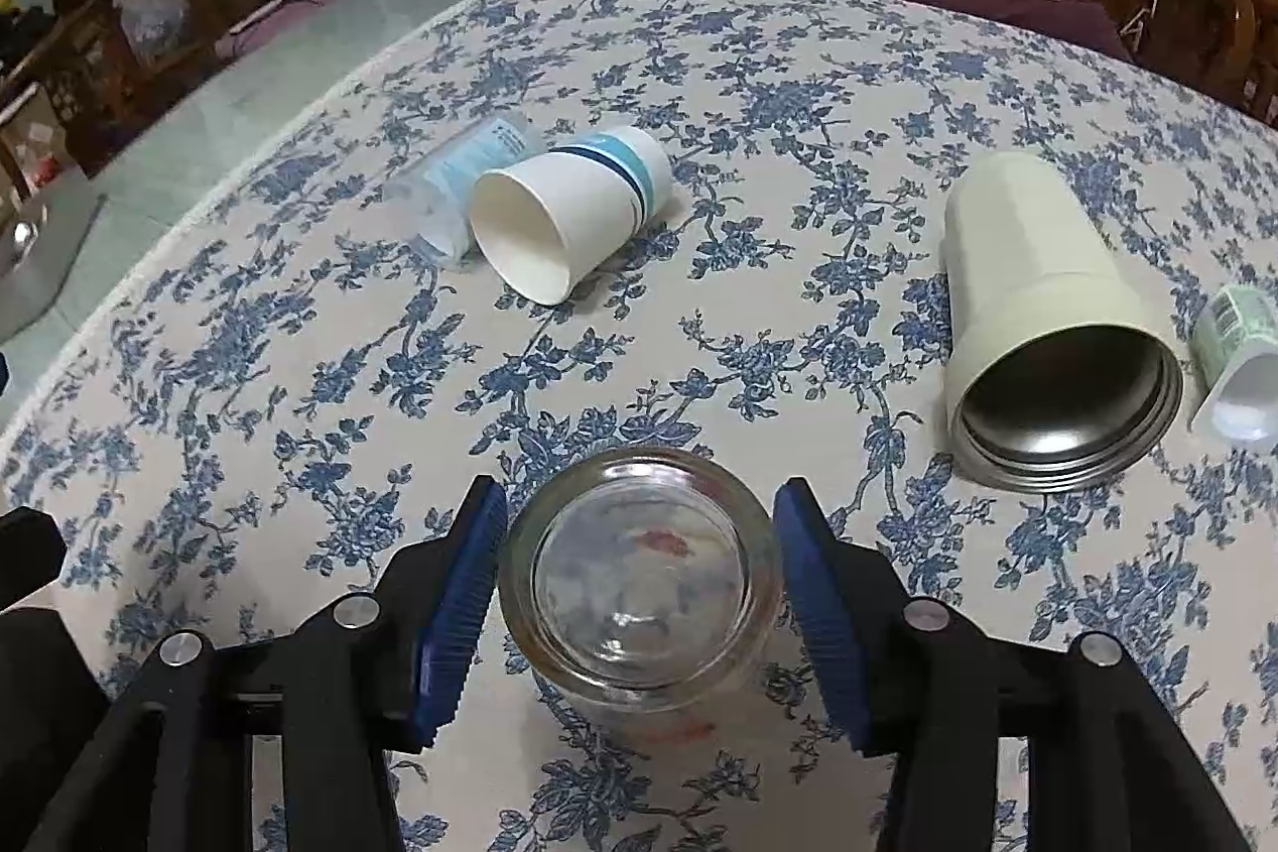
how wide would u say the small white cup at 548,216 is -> 0.057 metres
